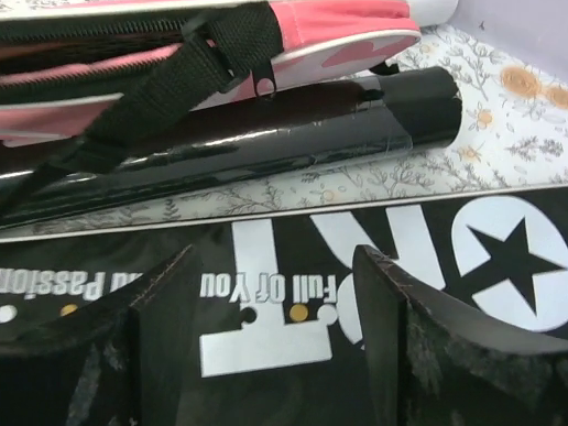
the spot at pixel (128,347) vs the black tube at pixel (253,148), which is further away the black tube at pixel (253,148)
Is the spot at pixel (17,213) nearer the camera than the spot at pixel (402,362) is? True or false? false
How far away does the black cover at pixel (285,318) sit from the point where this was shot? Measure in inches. 11.3in
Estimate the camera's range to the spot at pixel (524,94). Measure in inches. 16.2in
